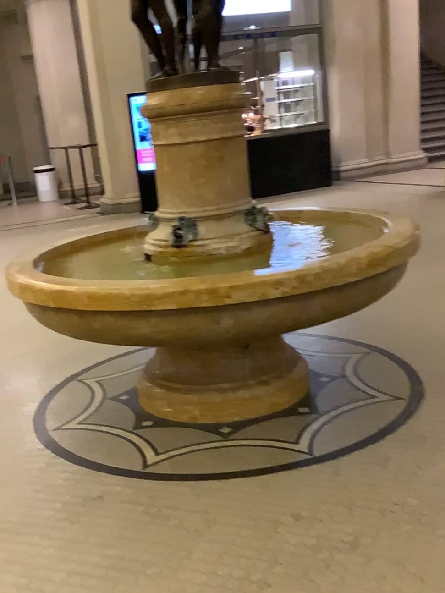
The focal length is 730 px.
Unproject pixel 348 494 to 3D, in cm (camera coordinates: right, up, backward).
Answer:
(46, -72, -265)

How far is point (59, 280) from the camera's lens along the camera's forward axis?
312cm

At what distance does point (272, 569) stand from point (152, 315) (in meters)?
1.01

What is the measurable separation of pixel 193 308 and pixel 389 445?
3.33ft

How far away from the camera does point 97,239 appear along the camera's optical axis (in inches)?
166

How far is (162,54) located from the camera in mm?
3372

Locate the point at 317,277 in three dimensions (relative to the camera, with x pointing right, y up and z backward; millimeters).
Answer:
(357, 71, -2784)

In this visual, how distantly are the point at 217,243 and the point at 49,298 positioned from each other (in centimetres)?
85

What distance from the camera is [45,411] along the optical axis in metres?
3.67

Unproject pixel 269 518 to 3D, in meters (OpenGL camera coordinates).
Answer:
(0.16, -0.78, -2.54)

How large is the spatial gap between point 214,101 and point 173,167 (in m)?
0.34

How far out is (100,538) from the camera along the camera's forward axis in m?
2.50

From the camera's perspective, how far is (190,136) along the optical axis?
10.8ft

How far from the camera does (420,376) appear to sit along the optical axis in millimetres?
3672

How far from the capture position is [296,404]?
3.40 metres

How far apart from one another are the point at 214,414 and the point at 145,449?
0.36 m

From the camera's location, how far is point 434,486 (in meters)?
2.65
